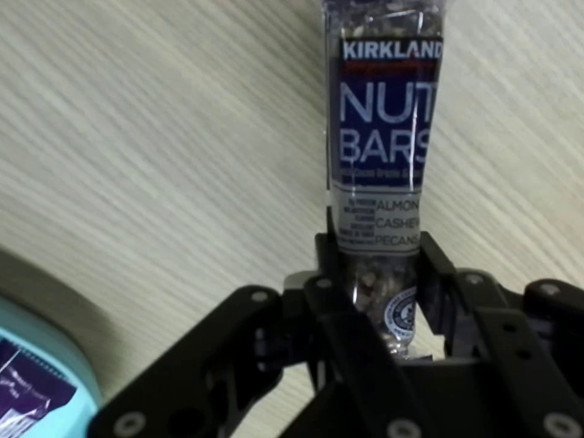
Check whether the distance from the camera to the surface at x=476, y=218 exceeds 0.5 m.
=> no
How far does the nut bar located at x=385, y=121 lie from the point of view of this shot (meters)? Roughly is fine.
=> 0.14
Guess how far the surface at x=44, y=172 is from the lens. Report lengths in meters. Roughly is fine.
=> 0.21
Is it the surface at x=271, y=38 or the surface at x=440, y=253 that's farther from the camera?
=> surface at x=271, y=38
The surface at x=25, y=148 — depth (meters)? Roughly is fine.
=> 0.20
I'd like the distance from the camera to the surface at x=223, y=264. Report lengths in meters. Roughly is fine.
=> 0.23
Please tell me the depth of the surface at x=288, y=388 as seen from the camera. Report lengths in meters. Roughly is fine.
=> 0.27
